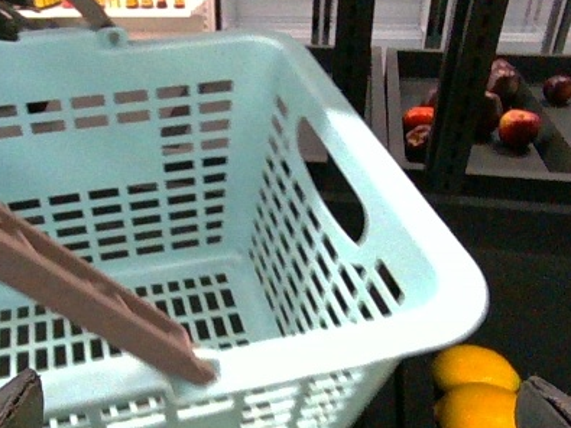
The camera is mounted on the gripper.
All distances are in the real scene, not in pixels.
The spot at (153, 42) and the spot at (438, 396) sit about 43.3cm from each other.
Of the spot at (219, 201) and the spot at (438, 396), the camera is closer to the spot at (219, 201).
A string stretched from the spot at (219, 201) to the spot at (297, 174) would measure 11.1cm.
